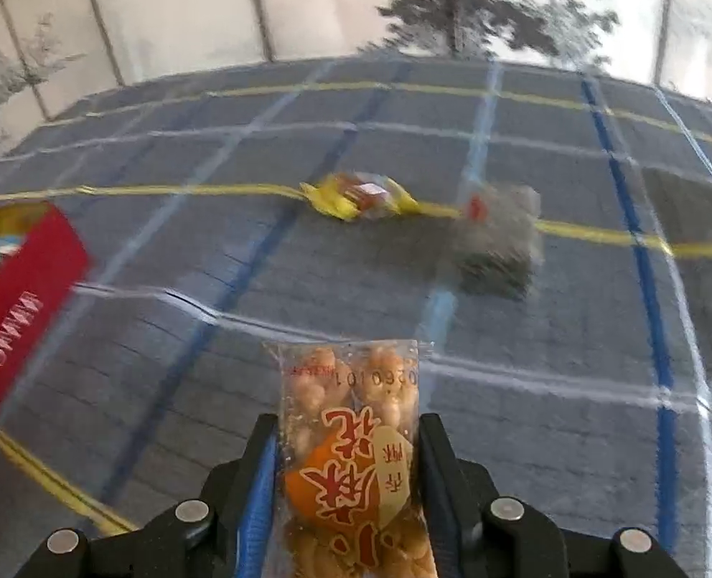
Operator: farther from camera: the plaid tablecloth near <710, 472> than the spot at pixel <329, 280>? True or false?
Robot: false
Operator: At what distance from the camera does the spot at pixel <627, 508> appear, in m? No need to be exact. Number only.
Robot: 0.12
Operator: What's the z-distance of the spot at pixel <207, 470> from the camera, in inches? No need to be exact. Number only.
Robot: 6
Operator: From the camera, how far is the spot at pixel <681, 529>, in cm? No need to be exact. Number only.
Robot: 11
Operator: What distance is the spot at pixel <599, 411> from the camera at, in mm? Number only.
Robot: 153
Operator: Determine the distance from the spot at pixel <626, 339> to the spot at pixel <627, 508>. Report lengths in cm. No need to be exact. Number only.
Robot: 8
